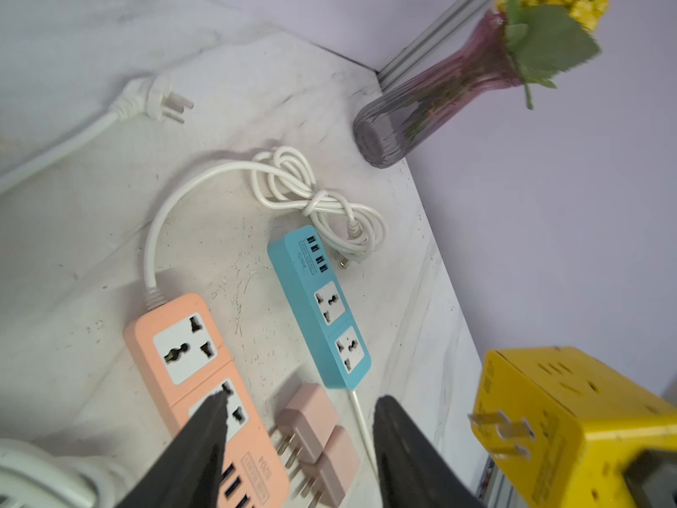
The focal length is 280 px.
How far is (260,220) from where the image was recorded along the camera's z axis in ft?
0.954

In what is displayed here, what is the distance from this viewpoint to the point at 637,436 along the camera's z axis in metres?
0.153

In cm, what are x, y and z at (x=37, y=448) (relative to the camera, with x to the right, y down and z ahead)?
(-14.9, 9.0, 12.4)

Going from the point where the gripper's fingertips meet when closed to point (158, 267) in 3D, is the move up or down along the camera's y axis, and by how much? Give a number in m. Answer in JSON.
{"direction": "up", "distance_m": 0.039}

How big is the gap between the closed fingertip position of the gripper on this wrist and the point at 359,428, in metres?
0.261

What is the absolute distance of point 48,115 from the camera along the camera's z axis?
0.179m

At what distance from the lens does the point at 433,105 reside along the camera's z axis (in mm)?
432

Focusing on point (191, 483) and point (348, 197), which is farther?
point (348, 197)

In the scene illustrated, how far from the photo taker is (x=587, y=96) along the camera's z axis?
48.1cm

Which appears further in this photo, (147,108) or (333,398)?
(333,398)

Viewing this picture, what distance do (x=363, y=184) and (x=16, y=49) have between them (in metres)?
0.396

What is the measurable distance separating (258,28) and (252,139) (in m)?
0.181

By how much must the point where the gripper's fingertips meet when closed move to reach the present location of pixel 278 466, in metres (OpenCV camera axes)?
(-0.035, 0.100, 0.116)

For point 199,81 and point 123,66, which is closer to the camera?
point 123,66

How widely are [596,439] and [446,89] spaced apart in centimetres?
40.0

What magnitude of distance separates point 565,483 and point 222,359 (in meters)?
0.201

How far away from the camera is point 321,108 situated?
17.29 inches

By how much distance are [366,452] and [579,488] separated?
20.8 cm

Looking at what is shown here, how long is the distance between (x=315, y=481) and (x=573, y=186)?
0.554 metres

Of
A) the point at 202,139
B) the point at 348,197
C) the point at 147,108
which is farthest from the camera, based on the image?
the point at 348,197

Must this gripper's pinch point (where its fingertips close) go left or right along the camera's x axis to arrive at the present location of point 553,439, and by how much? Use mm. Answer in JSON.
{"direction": "right", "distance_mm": 117}

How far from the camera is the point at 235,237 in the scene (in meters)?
0.263

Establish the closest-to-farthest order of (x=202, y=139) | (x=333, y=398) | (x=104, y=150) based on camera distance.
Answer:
1. (x=104, y=150)
2. (x=202, y=139)
3. (x=333, y=398)

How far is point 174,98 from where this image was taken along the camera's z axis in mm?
235

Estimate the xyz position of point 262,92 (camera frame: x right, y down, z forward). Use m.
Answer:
(-0.098, -0.191, 0.349)

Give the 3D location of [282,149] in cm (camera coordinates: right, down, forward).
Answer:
(-6.5, -11.0, 31.4)

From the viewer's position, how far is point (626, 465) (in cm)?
15.8
